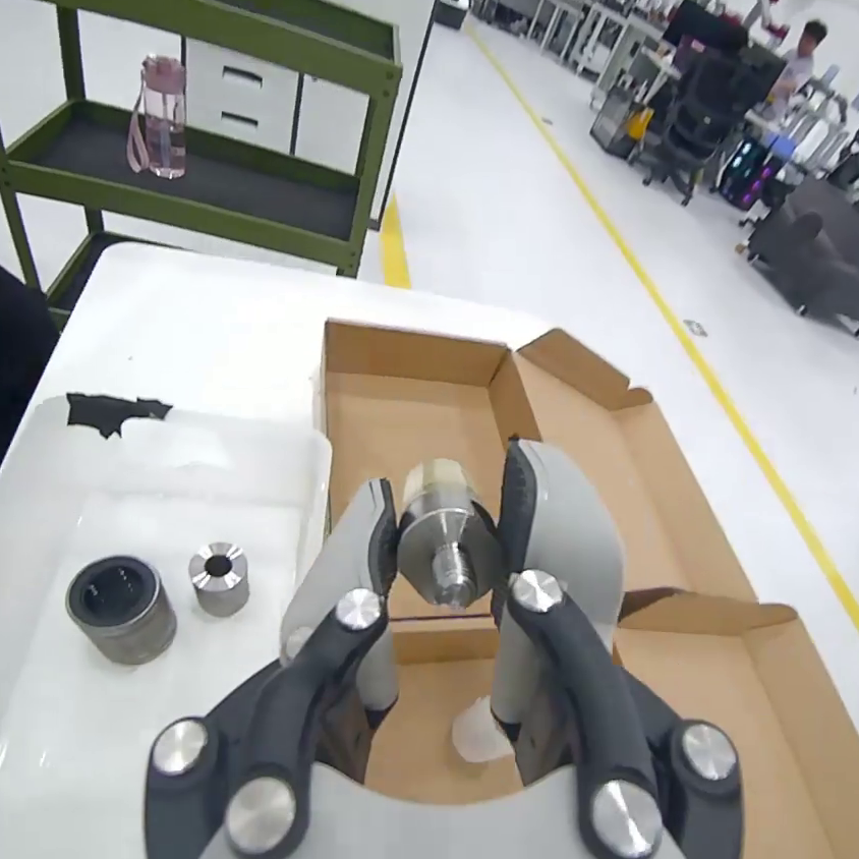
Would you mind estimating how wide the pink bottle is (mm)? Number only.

103

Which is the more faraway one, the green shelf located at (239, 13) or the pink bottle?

pink bottle

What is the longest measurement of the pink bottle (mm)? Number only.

215

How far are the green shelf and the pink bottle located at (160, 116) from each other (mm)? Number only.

382

